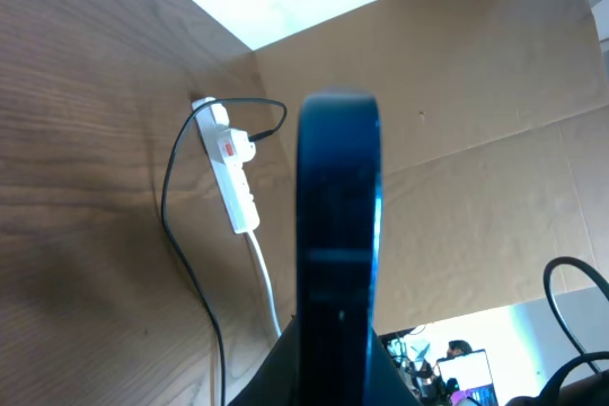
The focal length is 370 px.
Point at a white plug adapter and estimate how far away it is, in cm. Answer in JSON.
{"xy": [230, 147], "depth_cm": 51.8}
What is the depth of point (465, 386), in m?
2.588
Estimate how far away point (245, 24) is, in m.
0.814
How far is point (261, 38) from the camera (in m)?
0.908
